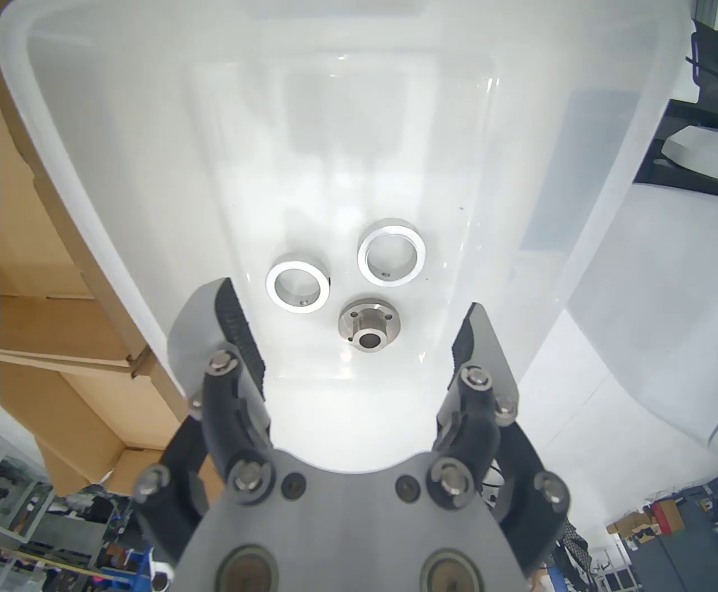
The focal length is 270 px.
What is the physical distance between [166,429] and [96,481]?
15.6cm

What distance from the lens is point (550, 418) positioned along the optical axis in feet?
5.870

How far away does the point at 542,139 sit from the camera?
0.156 m

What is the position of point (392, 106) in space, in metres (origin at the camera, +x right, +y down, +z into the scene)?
(0.025, -0.111, 0.151)

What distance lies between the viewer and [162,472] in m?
0.069

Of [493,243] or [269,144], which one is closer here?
[269,144]

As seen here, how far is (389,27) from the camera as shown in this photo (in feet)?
0.426

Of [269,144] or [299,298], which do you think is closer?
[269,144]

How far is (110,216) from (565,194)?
32.4 cm

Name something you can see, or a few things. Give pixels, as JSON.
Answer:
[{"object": "clear tray", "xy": [111, 197]}]

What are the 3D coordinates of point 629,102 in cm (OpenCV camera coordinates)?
(16.5, -11.6, 13.9)

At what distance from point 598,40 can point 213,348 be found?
0.785ft

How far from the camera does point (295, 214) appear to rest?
0.190 meters

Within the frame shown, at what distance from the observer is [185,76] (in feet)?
0.468

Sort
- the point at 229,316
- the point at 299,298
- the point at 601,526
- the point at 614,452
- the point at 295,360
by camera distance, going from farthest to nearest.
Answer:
the point at 601,526 > the point at 614,452 > the point at 295,360 > the point at 299,298 > the point at 229,316

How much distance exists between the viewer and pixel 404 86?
5.70 inches

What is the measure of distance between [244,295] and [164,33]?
174 millimetres

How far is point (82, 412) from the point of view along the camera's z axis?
342 millimetres
